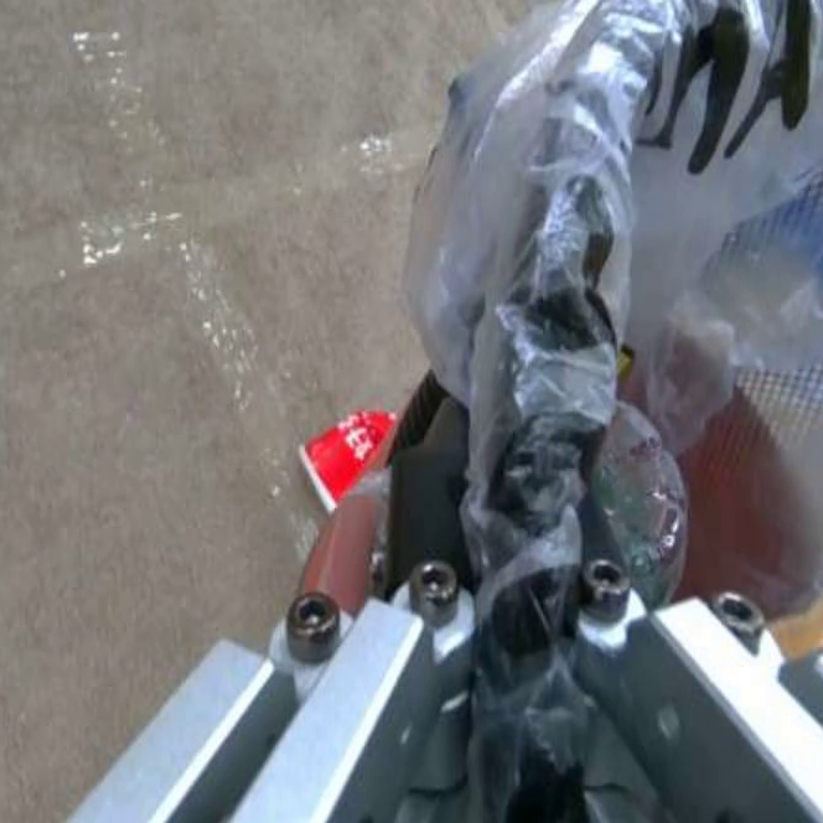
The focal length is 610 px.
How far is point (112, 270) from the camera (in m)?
0.539
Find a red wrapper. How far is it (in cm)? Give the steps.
Pixel: (348, 444)
Endpoints: (311, 484), (380, 410)
Size in pixels = sqrt((380 - 311)^2 + (484 - 410)^2) = 101 px
Real size ≈ 8.7 cm
Depth = focal length * real size / size in pixels = 610 * 8.7 / 101 = 52.5 cm
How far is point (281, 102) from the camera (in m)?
0.683
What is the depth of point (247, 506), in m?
0.515
